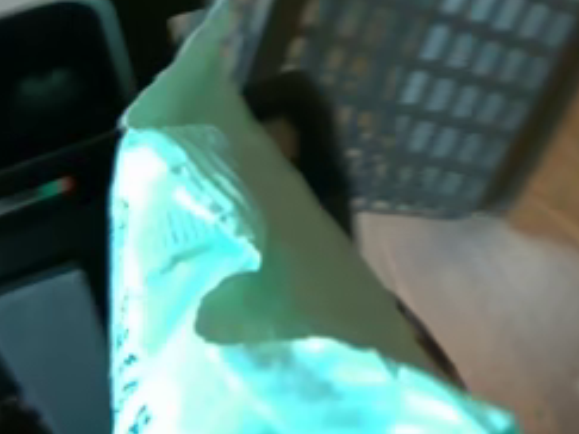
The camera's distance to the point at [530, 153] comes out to 629 millimeters.
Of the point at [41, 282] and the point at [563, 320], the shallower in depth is the point at [41, 282].
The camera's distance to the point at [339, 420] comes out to 65 millimeters.
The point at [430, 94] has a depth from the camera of 565 millimeters.
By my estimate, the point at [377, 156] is 587 millimeters from the camera.
